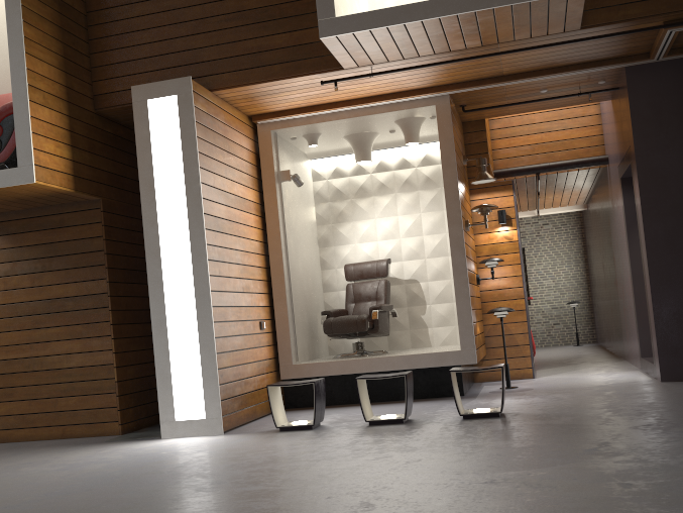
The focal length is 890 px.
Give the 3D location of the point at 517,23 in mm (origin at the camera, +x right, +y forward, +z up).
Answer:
(1385, 7192, 1837)

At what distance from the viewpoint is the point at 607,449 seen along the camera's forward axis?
4.99 metres

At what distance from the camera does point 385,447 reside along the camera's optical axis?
5.84 metres

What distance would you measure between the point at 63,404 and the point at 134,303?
119cm

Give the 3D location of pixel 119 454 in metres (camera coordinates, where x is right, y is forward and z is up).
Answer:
(-1.70, 6.73, -1.52)

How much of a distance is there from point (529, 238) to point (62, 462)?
1307 centimetres

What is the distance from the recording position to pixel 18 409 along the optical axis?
8436 mm

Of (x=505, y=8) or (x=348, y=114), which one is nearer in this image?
(x=505, y=8)

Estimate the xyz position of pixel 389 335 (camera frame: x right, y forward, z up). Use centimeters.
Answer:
(58, 1068, -95)

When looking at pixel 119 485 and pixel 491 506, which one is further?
pixel 119 485

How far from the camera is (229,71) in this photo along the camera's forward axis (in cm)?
816

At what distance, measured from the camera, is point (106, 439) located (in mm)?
7925

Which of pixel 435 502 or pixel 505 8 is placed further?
pixel 505 8

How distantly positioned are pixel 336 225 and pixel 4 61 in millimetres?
4211

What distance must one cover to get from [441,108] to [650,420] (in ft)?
13.4

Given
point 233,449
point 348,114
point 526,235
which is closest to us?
point 233,449

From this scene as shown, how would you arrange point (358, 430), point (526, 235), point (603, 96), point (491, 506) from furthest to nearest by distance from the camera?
point (526, 235), point (603, 96), point (358, 430), point (491, 506)

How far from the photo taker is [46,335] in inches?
331

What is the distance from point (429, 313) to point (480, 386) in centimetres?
111

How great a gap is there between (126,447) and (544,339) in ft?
40.3

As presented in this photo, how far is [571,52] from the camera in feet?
26.8

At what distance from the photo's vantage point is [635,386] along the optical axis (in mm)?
8408

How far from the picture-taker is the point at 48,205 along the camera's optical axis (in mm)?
8435
